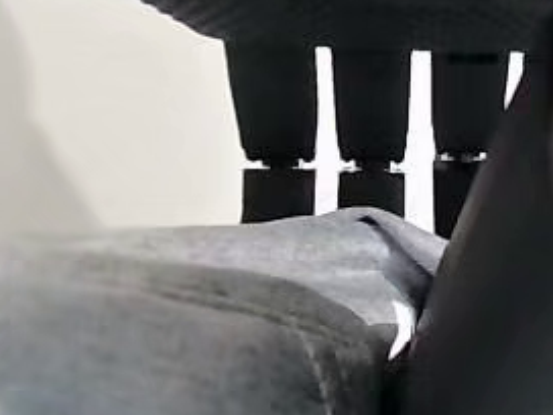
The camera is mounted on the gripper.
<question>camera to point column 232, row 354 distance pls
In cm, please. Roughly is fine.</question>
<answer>Roughly 8 cm</answer>
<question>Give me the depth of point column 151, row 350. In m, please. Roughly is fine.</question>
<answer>Roughly 0.08 m</answer>
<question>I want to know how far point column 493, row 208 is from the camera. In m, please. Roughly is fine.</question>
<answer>Roughly 0.06 m</answer>
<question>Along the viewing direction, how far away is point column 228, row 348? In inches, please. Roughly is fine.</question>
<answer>Roughly 3 in</answer>
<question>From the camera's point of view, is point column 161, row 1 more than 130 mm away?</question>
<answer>No</answer>
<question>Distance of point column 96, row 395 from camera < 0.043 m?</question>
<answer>No</answer>
